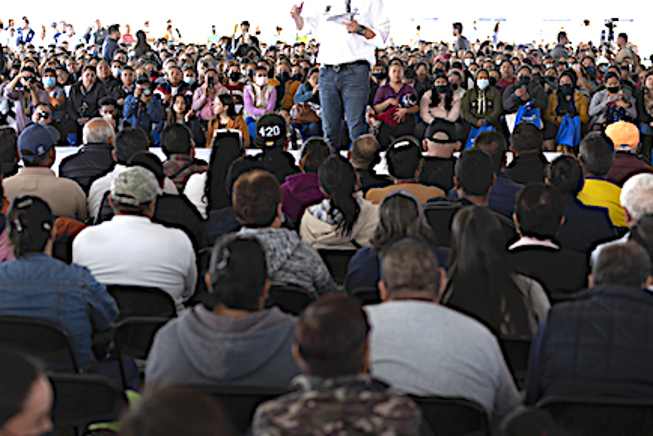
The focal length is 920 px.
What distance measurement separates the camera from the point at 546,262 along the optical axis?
388cm

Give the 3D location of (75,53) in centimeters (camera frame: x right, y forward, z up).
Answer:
(-507, 1874, 334)

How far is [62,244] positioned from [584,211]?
258 centimetres

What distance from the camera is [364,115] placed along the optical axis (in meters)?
8.12

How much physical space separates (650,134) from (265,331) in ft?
27.7

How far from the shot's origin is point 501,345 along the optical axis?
10.4 ft

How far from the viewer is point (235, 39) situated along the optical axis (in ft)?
67.3

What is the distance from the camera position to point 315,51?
73.8ft

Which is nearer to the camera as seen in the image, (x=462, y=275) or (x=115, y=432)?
(x=115, y=432)

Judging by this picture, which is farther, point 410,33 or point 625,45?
point 410,33

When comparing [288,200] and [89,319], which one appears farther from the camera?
[288,200]

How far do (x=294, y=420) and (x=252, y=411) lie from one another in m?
0.63

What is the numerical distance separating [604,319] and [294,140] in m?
8.74

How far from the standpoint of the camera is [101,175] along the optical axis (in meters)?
6.35

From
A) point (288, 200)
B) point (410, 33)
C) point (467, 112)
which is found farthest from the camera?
point (410, 33)

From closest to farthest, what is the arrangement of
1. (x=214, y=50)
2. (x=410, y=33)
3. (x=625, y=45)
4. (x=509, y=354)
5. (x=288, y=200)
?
(x=509, y=354), (x=288, y=200), (x=625, y=45), (x=214, y=50), (x=410, y=33)

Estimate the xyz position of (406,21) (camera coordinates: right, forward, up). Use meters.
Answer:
(2.80, 32.07, 6.82)

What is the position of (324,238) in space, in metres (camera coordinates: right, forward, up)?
(-0.01, 4.67, -0.10)

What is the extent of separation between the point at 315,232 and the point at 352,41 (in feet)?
11.6

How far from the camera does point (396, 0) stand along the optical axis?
31.9 metres

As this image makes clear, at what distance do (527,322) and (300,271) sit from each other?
973 millimetres

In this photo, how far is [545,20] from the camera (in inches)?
1279

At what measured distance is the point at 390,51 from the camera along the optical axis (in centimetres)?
2265
